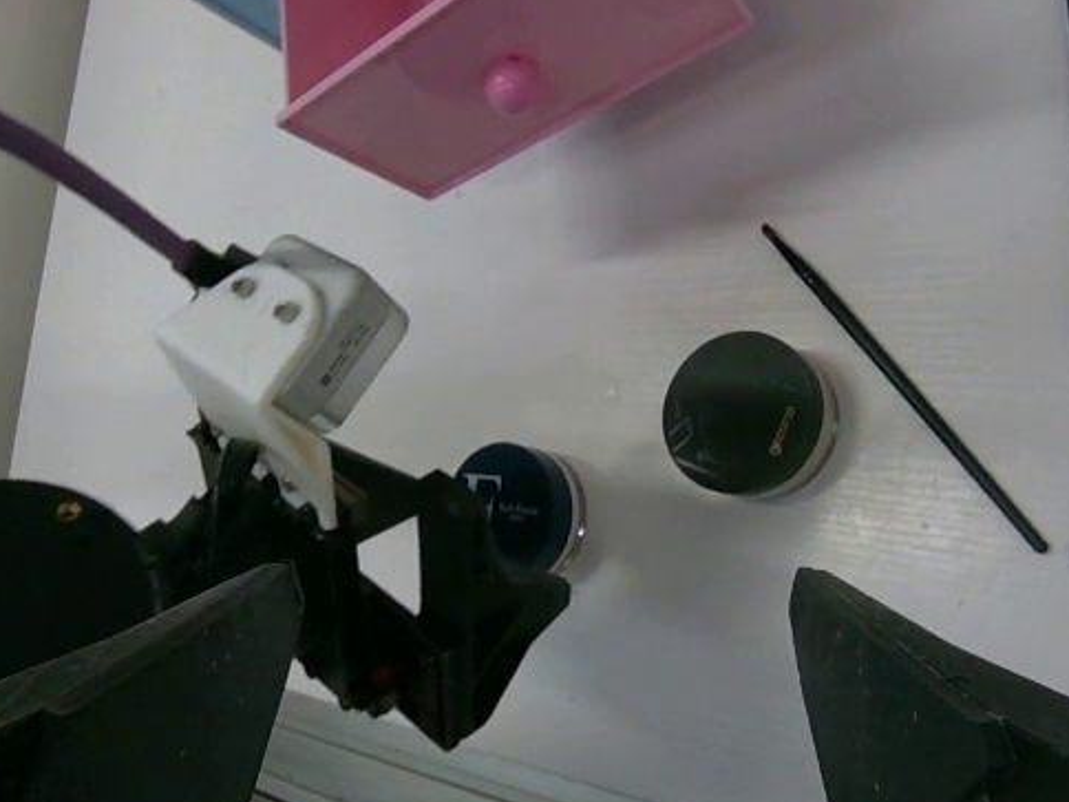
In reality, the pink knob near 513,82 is 2 cm wide.
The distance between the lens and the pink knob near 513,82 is 28 cm.
